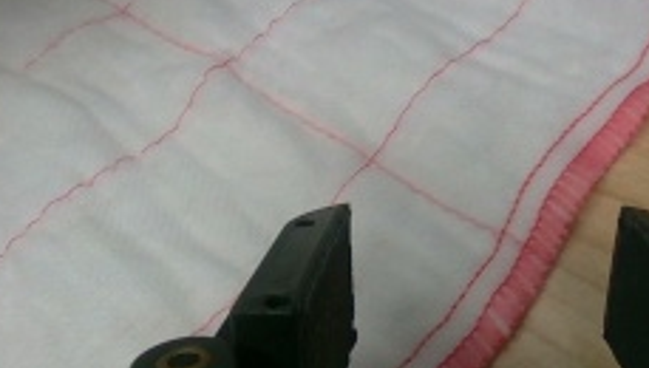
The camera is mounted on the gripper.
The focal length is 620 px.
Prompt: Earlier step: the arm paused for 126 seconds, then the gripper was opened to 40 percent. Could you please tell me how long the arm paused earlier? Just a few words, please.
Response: 126 seconds

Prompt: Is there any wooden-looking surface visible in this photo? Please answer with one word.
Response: Yes

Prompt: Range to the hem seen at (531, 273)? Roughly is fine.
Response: 122 millimeters

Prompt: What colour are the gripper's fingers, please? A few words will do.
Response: Black

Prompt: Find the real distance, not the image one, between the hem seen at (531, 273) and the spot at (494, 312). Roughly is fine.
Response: 12 millimeters

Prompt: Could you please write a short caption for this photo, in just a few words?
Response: Gripper above a stitched cloth

